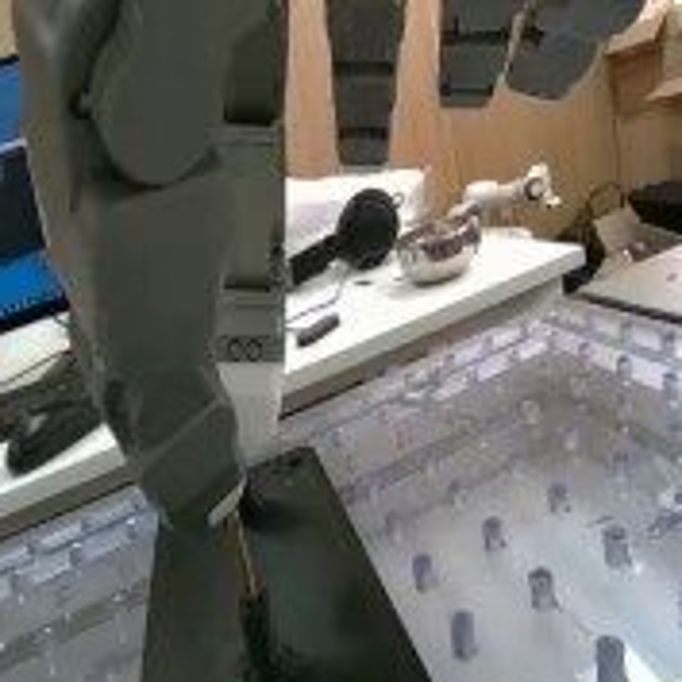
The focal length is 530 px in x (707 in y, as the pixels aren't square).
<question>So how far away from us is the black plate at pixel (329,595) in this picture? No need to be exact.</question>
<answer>15 centimetres from the camera.</answer>
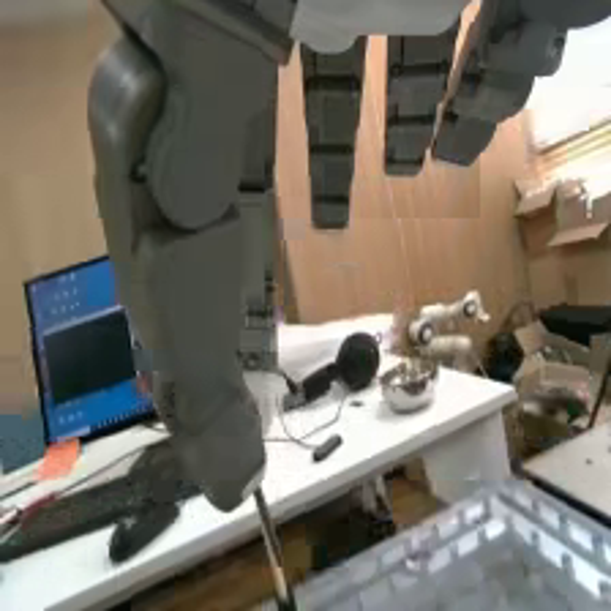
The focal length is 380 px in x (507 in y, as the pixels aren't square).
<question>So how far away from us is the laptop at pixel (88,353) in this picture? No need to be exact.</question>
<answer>90 centimetres from the camera.</answer>
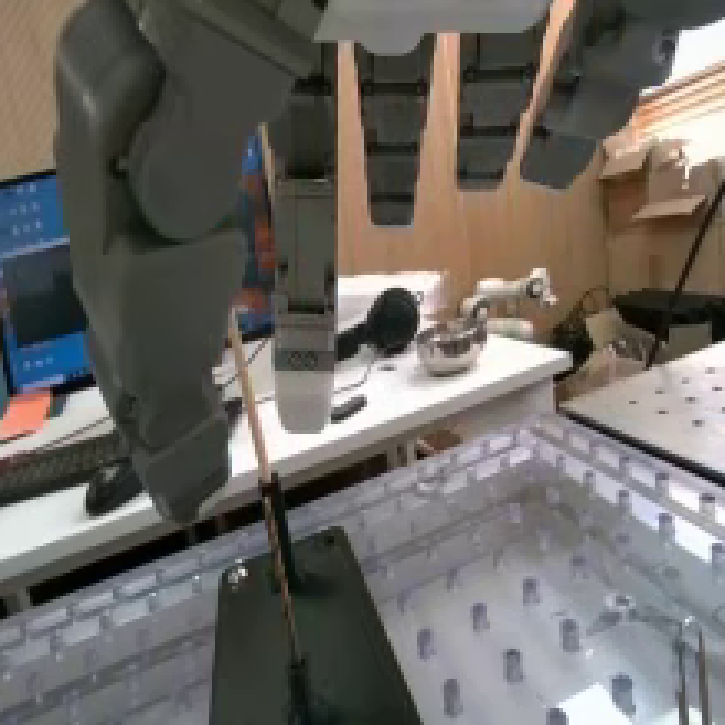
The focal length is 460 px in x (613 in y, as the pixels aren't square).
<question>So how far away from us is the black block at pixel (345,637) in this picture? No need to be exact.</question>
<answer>18 centimetres from the camera.</answer>
